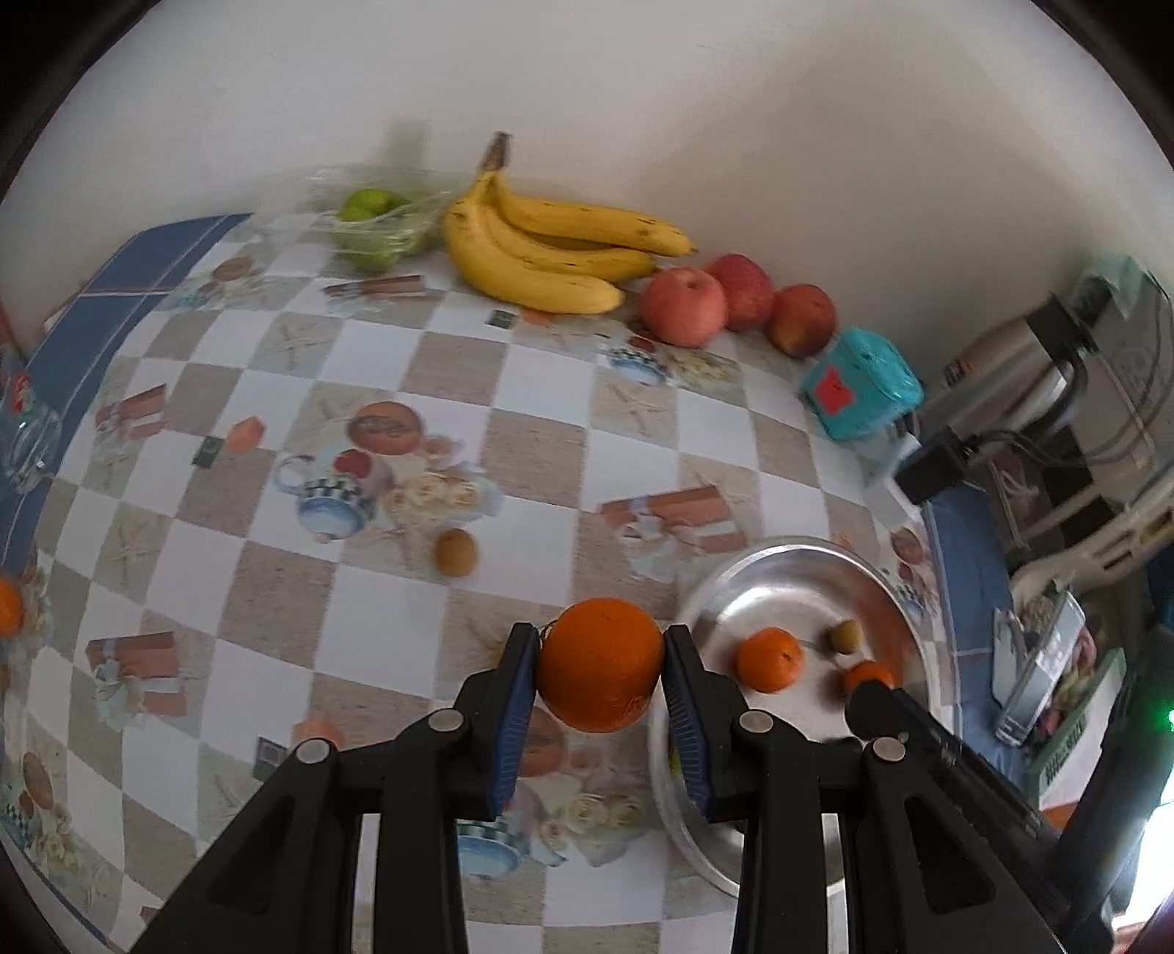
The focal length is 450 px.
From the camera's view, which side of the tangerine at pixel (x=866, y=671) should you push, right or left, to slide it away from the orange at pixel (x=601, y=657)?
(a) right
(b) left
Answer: b
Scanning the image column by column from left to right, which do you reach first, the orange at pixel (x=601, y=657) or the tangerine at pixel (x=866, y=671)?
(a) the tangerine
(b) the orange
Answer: b
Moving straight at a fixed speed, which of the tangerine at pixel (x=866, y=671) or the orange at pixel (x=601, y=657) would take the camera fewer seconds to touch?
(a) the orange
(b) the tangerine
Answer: a
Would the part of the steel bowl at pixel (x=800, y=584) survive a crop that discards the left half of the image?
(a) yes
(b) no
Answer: a
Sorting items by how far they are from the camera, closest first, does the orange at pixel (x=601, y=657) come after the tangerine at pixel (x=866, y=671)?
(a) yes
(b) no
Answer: b
